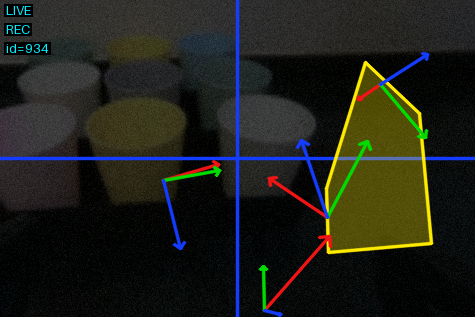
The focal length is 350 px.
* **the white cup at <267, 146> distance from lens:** 24.3 centimetres
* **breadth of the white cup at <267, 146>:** 6.5 centimetres
